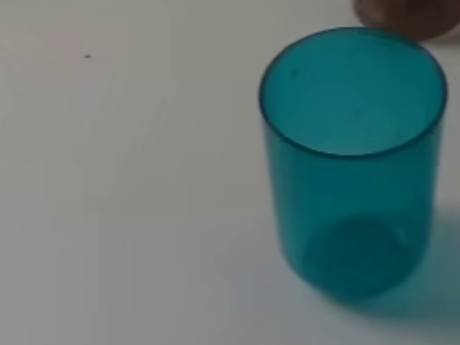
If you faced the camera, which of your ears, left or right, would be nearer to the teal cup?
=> Left.
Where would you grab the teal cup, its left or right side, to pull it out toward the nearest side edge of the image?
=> Right.
